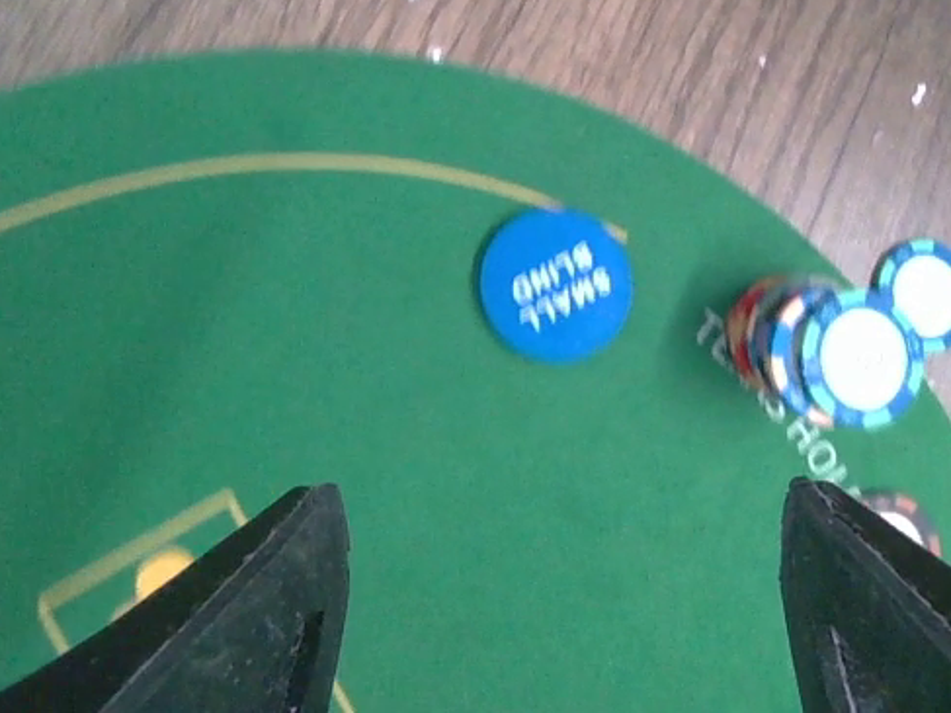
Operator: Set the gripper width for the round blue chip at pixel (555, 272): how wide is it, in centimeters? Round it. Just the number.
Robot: 5
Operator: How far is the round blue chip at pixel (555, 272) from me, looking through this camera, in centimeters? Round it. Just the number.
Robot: 24
